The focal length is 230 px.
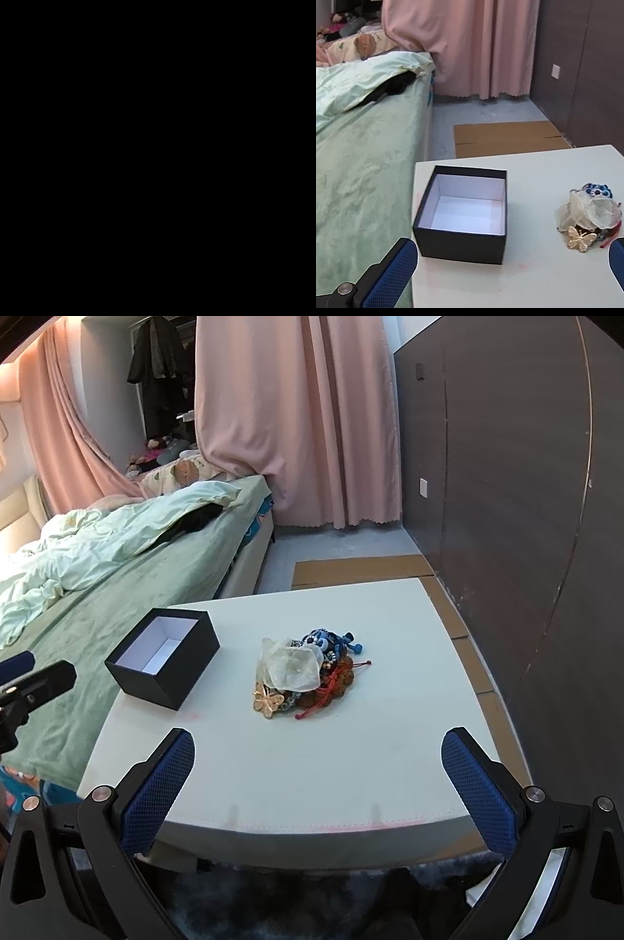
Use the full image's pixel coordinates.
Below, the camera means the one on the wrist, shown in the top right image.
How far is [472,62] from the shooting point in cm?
165.0

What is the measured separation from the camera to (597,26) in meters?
0.89

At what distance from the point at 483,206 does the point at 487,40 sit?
147.7cm

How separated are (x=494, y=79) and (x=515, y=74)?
0.17 metres

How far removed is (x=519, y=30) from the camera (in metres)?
1.51

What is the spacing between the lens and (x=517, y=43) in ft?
5.13

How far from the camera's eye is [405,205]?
352 millimetres

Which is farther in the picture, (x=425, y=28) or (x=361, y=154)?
(x=425, y=28)

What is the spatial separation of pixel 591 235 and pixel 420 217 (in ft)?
0.73

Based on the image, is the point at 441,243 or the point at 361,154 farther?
the point at 361,154

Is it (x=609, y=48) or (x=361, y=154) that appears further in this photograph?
(x=609, y=48)

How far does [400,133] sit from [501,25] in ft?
4.31

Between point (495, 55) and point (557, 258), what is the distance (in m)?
1.60

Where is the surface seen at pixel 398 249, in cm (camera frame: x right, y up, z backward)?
(-3.3, -4.2, -9.4)

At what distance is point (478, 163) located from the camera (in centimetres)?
42.8

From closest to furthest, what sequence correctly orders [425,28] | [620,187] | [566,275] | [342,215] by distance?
1. [566,275]
2. [342,215]
3. [620,187]
4. [425,28]

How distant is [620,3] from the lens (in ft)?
2.24

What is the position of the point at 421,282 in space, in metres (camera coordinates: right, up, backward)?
(-0.063, -0.147, -0.235)

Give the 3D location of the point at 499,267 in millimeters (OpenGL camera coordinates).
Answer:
(32, -136, -251)

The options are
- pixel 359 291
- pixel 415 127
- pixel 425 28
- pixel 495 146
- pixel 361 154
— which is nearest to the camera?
pixel 359 291

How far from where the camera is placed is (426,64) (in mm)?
912

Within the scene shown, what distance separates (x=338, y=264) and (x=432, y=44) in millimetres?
1598

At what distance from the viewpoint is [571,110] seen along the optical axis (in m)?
1.25
